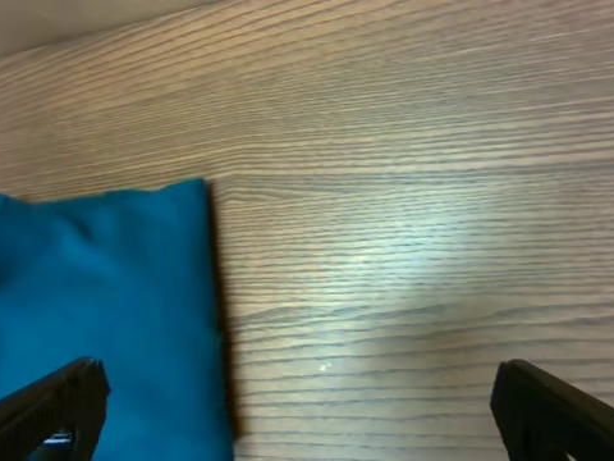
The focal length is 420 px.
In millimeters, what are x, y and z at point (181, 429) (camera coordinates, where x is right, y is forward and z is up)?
(-85, 276, -134)

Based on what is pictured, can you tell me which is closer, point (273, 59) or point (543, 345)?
point (543, 345)

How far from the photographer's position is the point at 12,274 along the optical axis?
1.023 feet

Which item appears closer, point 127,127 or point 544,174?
point 544,174

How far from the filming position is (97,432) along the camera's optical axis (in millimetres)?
91

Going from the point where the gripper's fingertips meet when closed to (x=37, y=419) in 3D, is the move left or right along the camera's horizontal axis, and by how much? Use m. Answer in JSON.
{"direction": "left", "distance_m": 0.045}

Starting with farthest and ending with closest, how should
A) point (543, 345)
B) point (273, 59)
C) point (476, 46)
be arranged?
point (273, 59) → point (476, 46) → point (543, 345)

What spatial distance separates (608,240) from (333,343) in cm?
18.3

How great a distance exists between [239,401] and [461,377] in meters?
0.155

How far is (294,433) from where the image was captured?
0.289 meters

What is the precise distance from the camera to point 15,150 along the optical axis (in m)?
0.395

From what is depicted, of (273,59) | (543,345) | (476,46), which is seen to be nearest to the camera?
(543,345)

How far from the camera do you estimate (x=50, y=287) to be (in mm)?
309

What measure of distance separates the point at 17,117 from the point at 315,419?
1.296 feet

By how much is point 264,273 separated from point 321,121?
121mm

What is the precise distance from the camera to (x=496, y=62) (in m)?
0.280

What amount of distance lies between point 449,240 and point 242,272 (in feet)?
0.493

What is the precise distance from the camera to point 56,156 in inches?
14.92

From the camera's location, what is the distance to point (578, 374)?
247 mm

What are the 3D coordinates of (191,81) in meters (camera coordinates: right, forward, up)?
(-0.098, 0.347, 0.126)

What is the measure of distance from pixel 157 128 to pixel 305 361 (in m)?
0.227

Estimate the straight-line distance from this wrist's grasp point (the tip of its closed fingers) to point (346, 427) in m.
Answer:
0.211

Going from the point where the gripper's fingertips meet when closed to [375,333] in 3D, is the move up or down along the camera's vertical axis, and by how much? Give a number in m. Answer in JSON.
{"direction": "down", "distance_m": 0.035}

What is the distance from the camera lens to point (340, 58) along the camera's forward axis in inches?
12.27

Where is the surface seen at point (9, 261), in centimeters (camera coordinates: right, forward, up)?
(-23.0, 31.4, -2.4)

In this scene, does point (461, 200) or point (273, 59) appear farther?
point (273, 59)

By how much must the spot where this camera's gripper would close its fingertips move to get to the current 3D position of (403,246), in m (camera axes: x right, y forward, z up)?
(0.067, 0.188, 0.024)
